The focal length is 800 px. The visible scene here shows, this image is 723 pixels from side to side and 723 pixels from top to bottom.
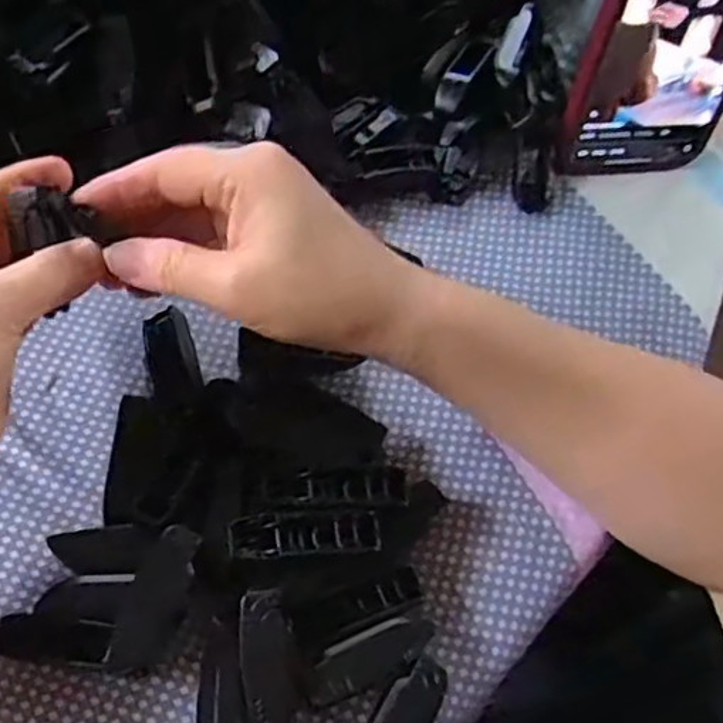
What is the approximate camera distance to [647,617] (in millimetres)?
532

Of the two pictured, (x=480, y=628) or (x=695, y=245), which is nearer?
(x=480, y=628)

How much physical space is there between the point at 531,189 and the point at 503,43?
0.246 ft

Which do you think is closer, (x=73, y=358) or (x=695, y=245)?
(x=73, y=358)

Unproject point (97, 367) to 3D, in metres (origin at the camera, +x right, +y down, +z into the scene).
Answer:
(-0.117, 0.002, 0.341)

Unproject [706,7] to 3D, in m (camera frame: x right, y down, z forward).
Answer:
(0.147, -0.153, 0.383)

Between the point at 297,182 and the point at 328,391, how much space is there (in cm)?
10.5

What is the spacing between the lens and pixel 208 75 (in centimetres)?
36.6

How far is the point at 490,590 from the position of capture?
32.6cm

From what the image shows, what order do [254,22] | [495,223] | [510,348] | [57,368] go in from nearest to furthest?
[510,348]
[57,368]
[254,22]
[495,223]

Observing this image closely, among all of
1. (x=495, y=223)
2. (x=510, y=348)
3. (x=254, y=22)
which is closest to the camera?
(x=510, y=348)

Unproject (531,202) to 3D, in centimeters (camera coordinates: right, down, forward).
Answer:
(8.2, -7.8, 42.0)

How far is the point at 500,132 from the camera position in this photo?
1.370 feet

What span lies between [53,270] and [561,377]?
0.188m

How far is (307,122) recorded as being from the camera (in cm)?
38.2

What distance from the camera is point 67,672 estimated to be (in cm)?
28.2

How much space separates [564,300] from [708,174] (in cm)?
11.5

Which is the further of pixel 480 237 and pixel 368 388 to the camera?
pixel 480 237

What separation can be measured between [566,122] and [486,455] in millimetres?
177

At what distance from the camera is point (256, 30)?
1.231ft

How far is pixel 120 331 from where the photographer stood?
0.350 m

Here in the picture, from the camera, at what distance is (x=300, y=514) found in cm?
29.9

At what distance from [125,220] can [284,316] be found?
3.00 inches
